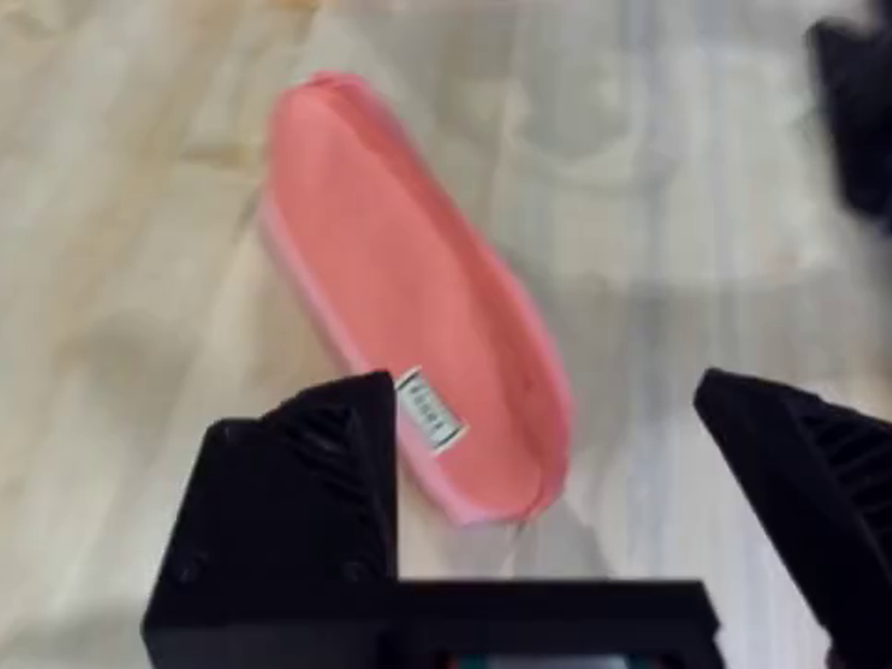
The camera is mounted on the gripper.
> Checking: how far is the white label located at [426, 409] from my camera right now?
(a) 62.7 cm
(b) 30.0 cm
(b)
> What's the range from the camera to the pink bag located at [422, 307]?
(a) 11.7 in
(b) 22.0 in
(a)
